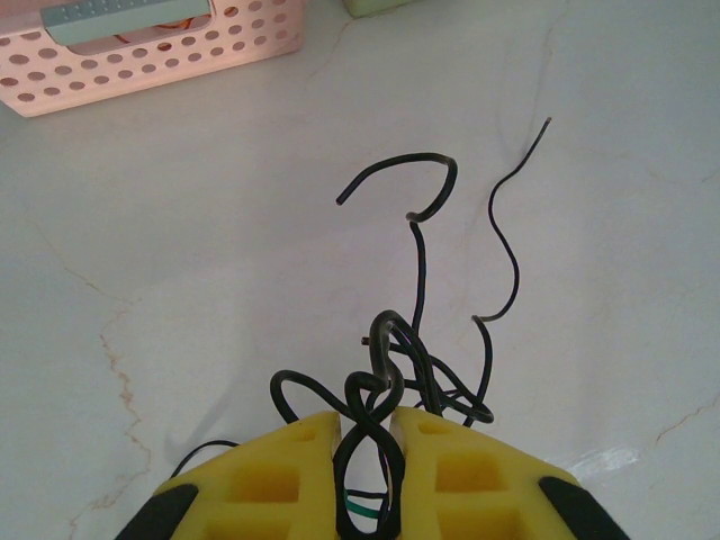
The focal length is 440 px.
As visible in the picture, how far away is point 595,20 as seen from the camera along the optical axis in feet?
1.140

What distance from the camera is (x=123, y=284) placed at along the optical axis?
0.273m

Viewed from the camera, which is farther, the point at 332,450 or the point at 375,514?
the point at 375,514

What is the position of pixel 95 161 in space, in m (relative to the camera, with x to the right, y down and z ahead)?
(-0.174, -0.071, 0.287)

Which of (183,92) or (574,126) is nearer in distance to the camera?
(183,92)

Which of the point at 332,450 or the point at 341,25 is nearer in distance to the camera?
the point at 332,450

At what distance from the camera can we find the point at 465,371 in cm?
28.1

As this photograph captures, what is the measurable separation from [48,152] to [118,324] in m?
0.125

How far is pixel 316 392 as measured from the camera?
268 mm

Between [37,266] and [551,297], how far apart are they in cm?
33.0

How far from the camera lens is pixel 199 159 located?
0.294 metres

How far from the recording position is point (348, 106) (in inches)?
12.28

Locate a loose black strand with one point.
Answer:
(513, 264)

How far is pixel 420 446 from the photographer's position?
7.5cm

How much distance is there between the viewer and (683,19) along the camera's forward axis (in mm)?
356

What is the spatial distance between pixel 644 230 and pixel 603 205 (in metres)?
0.034

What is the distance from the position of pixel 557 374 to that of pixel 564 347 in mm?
18

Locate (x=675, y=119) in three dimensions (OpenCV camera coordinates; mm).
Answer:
(241, -115, 335)
